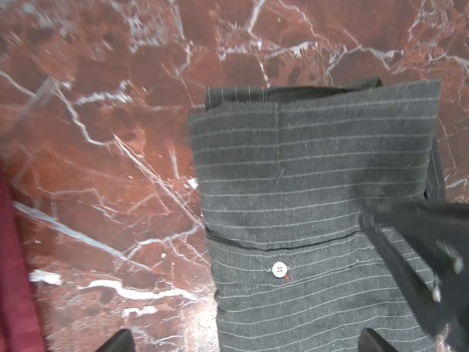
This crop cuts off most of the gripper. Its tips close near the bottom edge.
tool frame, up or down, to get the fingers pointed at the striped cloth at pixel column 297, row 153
up
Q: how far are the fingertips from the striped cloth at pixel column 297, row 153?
135 millimeters
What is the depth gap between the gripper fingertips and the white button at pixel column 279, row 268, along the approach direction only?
101 millimeters
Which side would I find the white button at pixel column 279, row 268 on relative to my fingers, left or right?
right
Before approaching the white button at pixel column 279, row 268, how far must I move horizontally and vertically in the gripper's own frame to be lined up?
right: 31 millimeters, down: 48 millimeters
